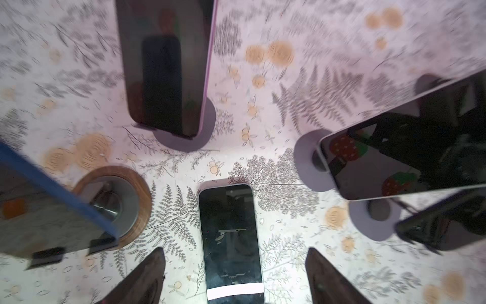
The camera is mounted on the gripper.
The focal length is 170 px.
distance left right from fingers to the phone stand at column 186, row 145 in cm?

Best guess: 6.4 centimetres to the left.

The phone stand at column 186, row 145: how far in front of the fingers, along the direction the hand points in cm?

Close to 15.3 centimetres.

